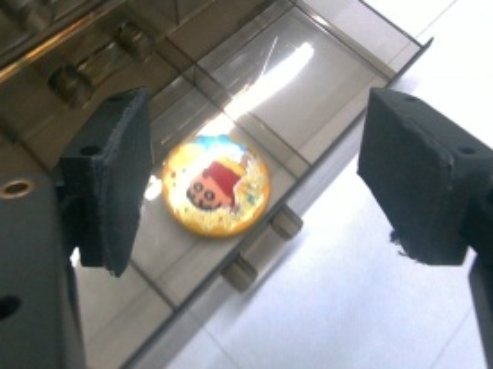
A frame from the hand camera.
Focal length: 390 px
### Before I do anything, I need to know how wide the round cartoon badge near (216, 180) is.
Maybe 4.1 cm.

